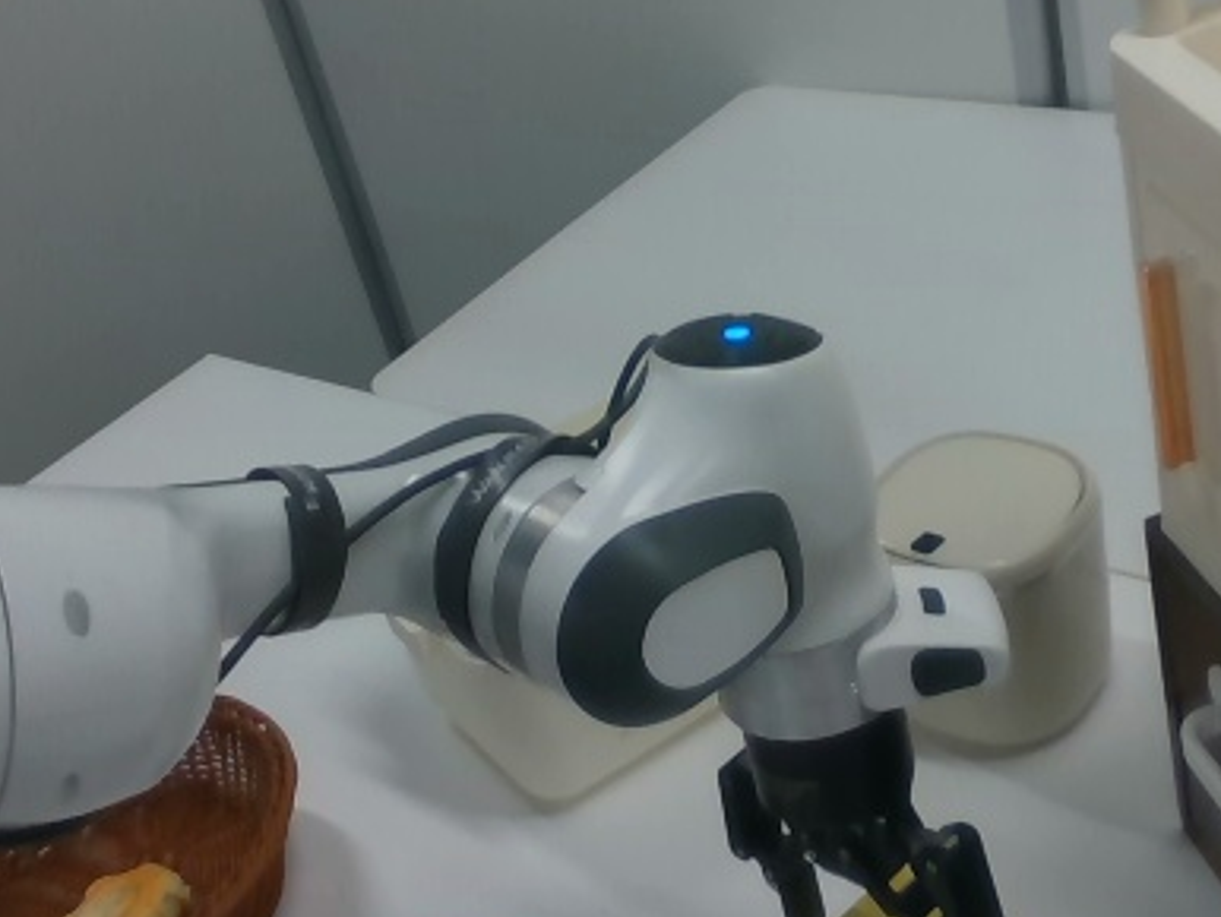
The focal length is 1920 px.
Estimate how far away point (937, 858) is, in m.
0.843
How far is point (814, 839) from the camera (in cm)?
89.8
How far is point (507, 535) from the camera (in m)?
0.752
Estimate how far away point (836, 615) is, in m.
0.801
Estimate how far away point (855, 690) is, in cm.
81.7
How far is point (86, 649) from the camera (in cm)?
57.9
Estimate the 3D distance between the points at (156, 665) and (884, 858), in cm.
39.3
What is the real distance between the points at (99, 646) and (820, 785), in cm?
36.3
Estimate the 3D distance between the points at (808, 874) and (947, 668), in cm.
18.8
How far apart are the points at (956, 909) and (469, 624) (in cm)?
25.8
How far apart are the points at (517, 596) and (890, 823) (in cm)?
22.7
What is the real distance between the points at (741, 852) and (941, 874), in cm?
14.0
